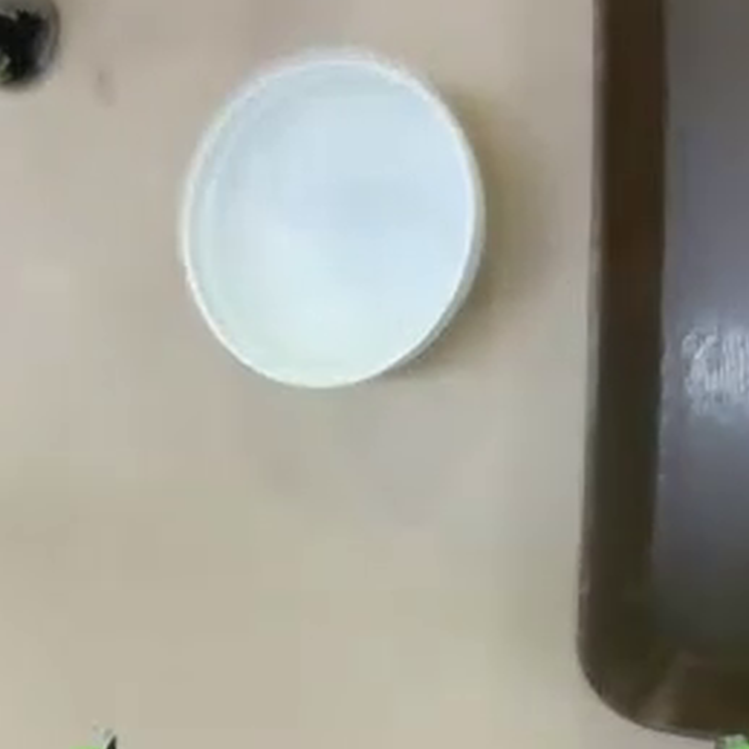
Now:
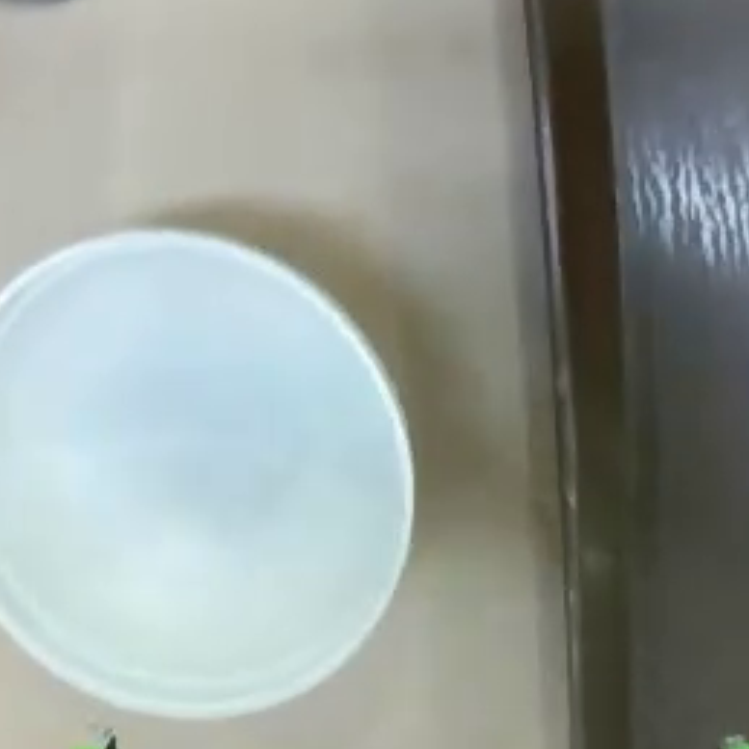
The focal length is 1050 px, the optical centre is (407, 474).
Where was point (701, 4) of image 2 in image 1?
out of view
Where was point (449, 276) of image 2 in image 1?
[549, 136]
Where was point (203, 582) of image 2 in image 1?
[353, 347]
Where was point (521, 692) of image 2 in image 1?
[569, 467]
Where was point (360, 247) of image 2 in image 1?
[492, 115]
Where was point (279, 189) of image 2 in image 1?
[446, 75]
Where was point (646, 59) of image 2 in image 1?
out of view
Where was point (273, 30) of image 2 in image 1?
out of view
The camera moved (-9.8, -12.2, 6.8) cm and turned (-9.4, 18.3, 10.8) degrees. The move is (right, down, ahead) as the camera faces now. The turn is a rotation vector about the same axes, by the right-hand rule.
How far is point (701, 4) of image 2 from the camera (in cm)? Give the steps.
In image 1: out of view, so can't triangulate
Depth ~ 22.7 cm
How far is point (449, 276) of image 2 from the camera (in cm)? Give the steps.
In image 1: (549, 136)
Lens distortion: too large to triangulate
Depth ~ 25.5 cm
